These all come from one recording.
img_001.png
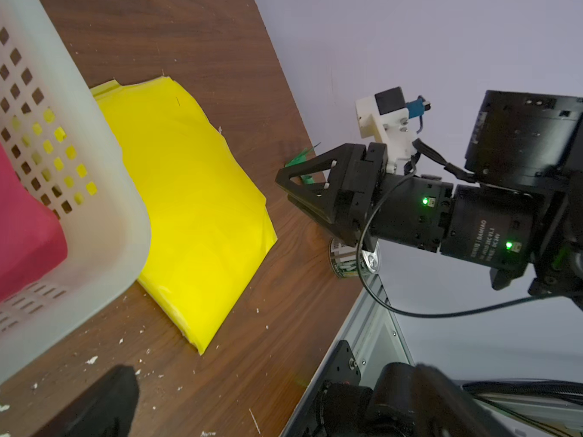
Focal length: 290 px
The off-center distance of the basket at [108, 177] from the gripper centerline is 8.8 cm to the left.
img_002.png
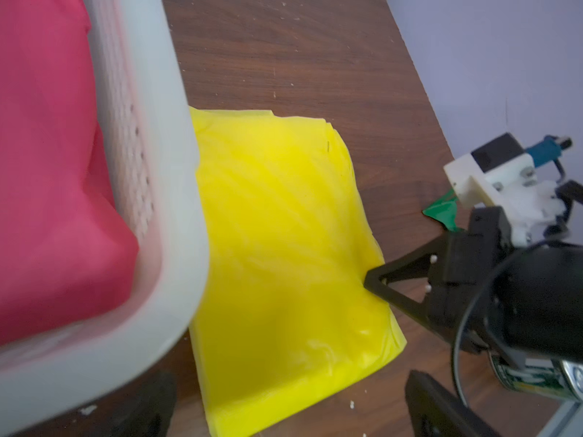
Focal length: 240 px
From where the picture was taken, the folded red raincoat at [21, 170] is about 9.1 cm away.
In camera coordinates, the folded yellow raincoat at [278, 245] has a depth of 19.4 cm.
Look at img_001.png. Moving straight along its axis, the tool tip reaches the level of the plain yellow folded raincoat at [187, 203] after 20.8 cm.
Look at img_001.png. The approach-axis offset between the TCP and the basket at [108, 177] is 8.2 cm.
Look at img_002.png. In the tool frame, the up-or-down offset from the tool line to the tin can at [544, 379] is 12.5 cm down.
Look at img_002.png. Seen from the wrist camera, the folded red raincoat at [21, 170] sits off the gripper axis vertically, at 6.6 cm up.
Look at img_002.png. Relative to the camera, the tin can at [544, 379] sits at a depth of 22.3 cm.
